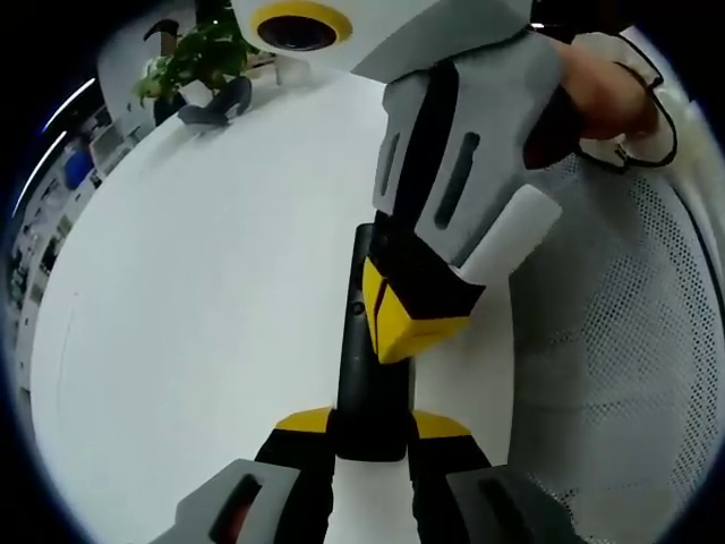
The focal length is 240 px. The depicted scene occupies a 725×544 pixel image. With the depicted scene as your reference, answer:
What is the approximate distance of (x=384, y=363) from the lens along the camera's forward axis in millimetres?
111

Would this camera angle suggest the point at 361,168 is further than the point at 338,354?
Yes

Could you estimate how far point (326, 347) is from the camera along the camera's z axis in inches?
5.61

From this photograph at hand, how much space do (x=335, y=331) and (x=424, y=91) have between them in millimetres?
136

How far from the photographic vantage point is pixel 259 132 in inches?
11.04

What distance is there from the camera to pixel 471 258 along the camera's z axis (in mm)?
56

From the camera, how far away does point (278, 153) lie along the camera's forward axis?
0.242 meters

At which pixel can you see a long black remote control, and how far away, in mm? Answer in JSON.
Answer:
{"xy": [360, 380], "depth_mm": 117}

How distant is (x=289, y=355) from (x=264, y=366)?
0.061ft

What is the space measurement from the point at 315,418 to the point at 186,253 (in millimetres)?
199

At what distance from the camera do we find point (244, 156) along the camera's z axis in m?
0.244

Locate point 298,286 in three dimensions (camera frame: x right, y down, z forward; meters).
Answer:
(-0.053, -0.003, 0.161)

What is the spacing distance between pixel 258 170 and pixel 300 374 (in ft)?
0.746

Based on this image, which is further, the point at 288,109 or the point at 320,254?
the point at 288,109

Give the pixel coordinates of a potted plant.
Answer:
(195,57)

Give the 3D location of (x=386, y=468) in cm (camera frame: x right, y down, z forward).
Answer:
(0.7, 10.2, 10.9)

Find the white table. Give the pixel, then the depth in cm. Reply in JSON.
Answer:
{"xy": [204, 283], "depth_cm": 16.0}

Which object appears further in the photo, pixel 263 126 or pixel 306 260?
pixel 263 126

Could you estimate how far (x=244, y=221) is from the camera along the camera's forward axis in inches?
7.45

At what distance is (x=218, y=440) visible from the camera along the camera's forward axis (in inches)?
4.29
